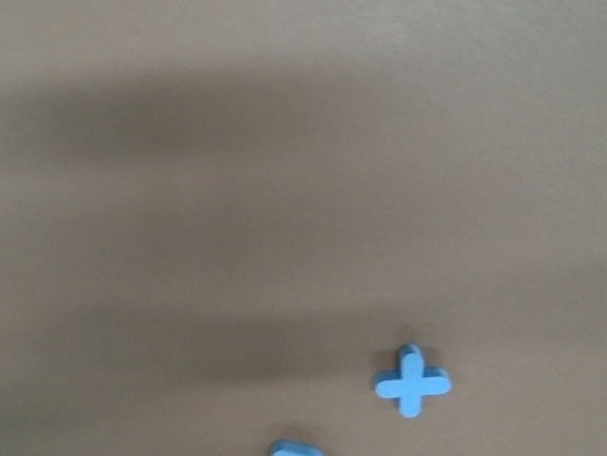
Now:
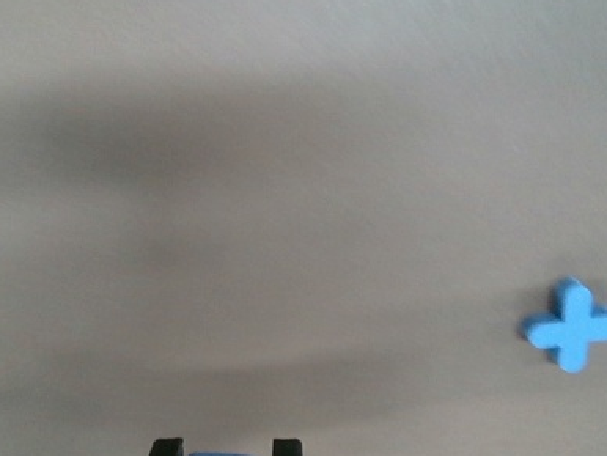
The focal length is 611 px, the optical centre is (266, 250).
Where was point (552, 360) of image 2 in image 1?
[396, 407]
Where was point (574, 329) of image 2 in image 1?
[410, 385]
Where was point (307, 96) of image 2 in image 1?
[205, 199]
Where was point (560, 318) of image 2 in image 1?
[399, 376]
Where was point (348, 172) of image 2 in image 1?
[236, 256]
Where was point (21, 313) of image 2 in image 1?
out of view
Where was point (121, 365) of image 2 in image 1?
[64, 389]
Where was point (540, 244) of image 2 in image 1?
[386, 318]
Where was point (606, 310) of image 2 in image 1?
[437, 371]
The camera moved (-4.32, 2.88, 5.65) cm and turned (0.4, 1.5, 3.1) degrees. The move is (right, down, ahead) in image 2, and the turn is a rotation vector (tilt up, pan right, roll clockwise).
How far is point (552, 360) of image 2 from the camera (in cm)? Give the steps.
Same point in image 1: (396, 407)
Lens distortion: small
Without the rotation = (396, 407) rotated by (-0.4, -1.5, -3.1) degrees = (388, 404)
Shift in x = 388 - 552 = -164 px
Pixels from centre = 388 - 266 = 122 px
Depth = (focal length * move right - pixels from centre * move ahead) / shift = (611 * (-4.32) - 122 * 5.65) / (-164) = (-2639.52 - 689.3) / (-164) = -3328.82 / (-164) = 20.3 cm
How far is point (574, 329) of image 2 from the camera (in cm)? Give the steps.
Same point in image 1: (410, 385)
Lens distortion: small
Without the rotation = (410, 385) rotated by (-0.4, -1.5, -3.1) degrees = (401, 381)
Shift in x = 401 - 574 = -173 px
Pixels from centre = 401 - 266 = 135 px
Depth = (focal length * move right - pixels from centre * move ahead) / shift = (611 * (-4.32) - 135 * 5.65) / (-173) = (-2639.52 - 762.75) / (-173) = -3402.27 / (-173) = 19.7 cm
